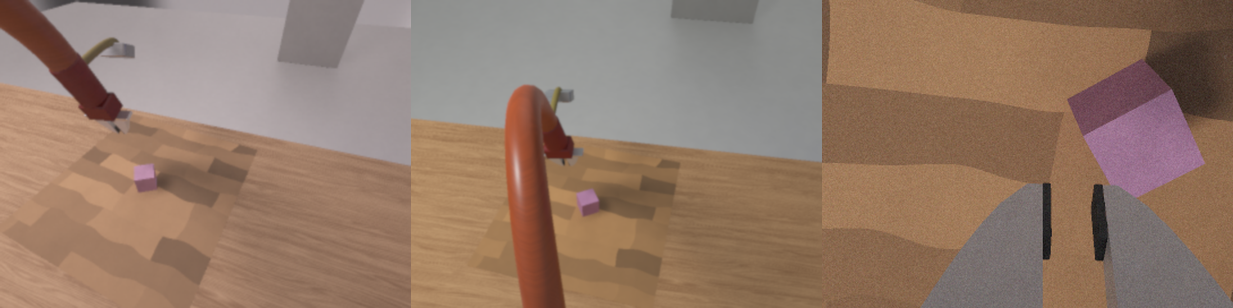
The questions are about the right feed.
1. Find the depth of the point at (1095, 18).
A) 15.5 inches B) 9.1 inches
B
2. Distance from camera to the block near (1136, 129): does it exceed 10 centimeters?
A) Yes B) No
A
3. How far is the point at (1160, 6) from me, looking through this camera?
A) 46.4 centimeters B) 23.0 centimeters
B
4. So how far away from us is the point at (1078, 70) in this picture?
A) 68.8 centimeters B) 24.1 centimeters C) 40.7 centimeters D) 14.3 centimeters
B
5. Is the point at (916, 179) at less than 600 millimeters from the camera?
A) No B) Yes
B
